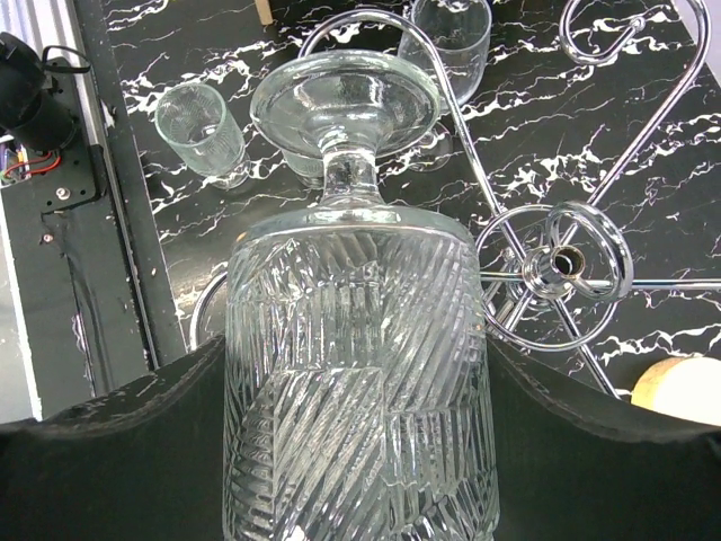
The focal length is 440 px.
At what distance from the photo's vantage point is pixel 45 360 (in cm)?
47.5

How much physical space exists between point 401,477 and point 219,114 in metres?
0.454

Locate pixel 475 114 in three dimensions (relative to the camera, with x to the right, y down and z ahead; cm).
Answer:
(13.5, -19.6, 53.5)

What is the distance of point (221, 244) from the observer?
1.658ft

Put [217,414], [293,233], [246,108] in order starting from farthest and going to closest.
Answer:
[246,108] > [293,233] > [217,414]

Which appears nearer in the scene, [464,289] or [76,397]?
[464,289]

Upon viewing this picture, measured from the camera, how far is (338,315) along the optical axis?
8.9cm

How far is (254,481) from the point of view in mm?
91

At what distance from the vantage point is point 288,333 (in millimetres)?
90

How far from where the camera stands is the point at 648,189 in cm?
51.3

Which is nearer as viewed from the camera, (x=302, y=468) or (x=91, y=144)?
(x=302, y=468)

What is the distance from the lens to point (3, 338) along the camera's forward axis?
48.4 cm

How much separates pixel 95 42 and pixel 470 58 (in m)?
0.508

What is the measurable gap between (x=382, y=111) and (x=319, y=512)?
0.330 ft

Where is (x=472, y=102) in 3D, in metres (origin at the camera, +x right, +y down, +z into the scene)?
(0.132, -0.213, 0.539)

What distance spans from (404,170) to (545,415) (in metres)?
0.470

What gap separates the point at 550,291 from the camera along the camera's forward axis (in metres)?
0.161
